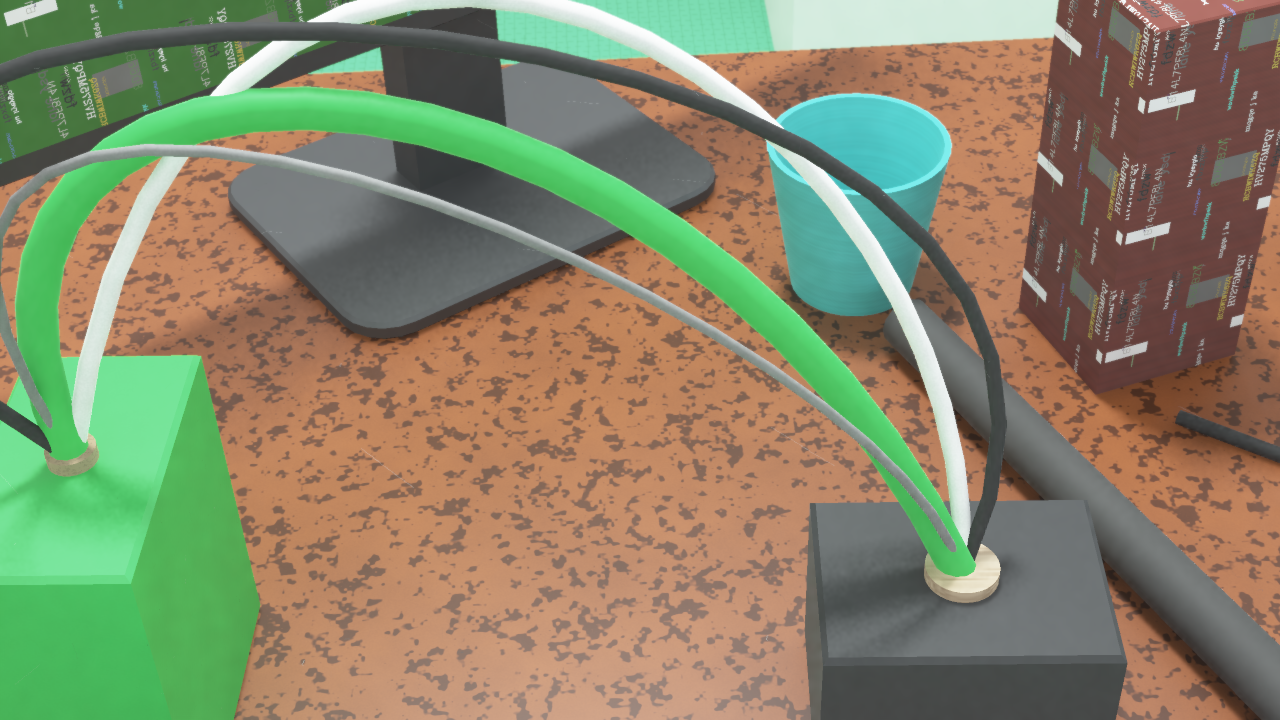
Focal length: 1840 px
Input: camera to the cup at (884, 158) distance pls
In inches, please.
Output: 35.4
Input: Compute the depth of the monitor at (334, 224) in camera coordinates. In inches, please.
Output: 37.0
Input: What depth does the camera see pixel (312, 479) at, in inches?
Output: 31.8
